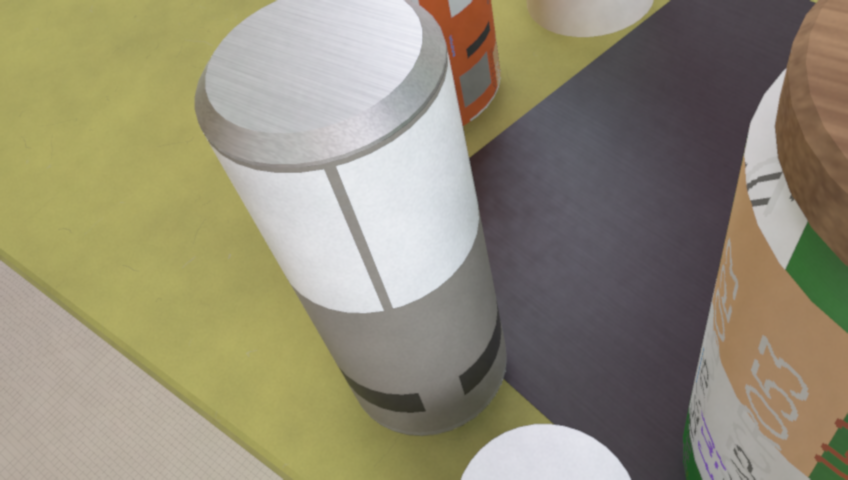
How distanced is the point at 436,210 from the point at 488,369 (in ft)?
0.260

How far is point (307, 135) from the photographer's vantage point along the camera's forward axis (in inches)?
5.41

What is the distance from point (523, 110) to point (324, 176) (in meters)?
0.197

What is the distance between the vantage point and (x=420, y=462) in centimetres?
23.6

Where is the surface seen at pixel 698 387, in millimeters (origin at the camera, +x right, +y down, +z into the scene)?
(67, 36, 182)

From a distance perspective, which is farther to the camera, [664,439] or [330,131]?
[664,439]

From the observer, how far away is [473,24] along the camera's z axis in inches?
11.26

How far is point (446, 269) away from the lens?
178 mm

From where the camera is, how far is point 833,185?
0.099 m

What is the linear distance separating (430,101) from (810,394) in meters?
0.083

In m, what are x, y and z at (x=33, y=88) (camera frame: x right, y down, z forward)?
(-0.208, -0.081, 0.400)

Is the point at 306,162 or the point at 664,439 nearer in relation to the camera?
the point at 306,162

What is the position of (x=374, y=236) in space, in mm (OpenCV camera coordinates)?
(-10, -1, 157)

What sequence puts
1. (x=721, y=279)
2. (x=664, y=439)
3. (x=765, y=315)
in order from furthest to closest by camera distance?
(x=664, y=439) → (x=721, y=279) → (x=765, y=315)

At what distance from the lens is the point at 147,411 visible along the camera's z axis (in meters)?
1.354

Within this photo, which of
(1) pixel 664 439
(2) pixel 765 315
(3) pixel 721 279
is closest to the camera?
(2) pixel 765 315

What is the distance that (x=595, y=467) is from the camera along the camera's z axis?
18.2 cm

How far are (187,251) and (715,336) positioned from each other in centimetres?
22.0

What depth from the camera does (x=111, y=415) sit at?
136.3 cm

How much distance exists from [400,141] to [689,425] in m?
0.117

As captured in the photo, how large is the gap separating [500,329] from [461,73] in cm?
11.3

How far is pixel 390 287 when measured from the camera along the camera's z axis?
0.172 meters

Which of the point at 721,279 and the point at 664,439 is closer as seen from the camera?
the point at 721,279
